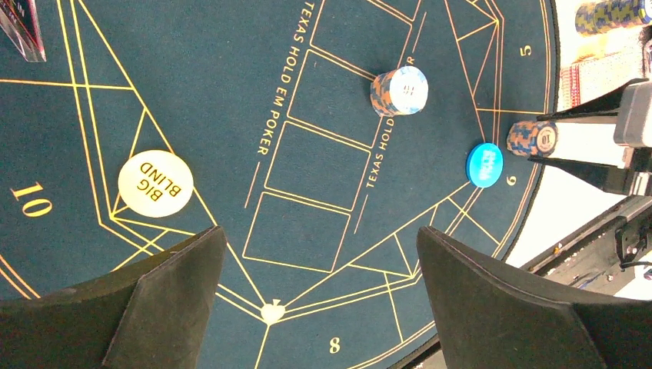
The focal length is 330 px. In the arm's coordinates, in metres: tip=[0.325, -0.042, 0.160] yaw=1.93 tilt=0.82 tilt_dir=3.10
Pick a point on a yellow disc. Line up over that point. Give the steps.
Yellow disc: at (154, 178)
Going straight down, the gripper lands at: (260, 189)
Error right in the image ≈ -0.079 m
Error up in the image ≈ 0.012 m
Image right, in the arm's axes = (cos(yaw), sin(yaw)) = (cos(1.93), sin(1.93)) = (-0.352, 0.936)
Image up, in the arm's axes = (-sin(yaw), cos(yaw)) = (-0.936, -0.352)
Move = error right · image right + error up · image up = -0.079 · (-0.352, 0.936) + 0.012 · (-0.936, -0.352) = (0.017, -0.078) m
New position = tip + move = (0.325, -0.042) + (0.017, -0.078) = (0.342, -0.120) m
Distance to move = √(0.017² + (-0.078)²) = 0.080 m
Lined up already (within 0.02 m)? 0.080 ≥ 0.02, so no
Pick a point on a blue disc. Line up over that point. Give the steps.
Blue disc: at (483, 161)
Going straight down, the gripper lands at: (260, 189)
Error right in the image ≈ 0.246 m
Error up in the image ≈ 0.019 m
Image right, in the arm's axes = (cos(yaw), sin(yaw)) = (cos(1.93), sin(1.93)) = (-0.352, 0.936)
Image up, in the arm's axes = (-sin(yaw), cos(yaw)) = (-0.936, -0.352)
Move = error right · image right + error up · image up = 0.246 · (-0.352, 0.936) + 0.019 · (-0.936, -0.352) = (-0.104, 0.224) m
New position = tip + move = (0.325, -0.042) + (-0.104, 0.224) = (0.221, 0.182) m
Distance to move = √((-0.104)² + 0.224²) = 0.247 m
Lined up already (within 0.02 m)? 0.247 ≥ 0.02, so no
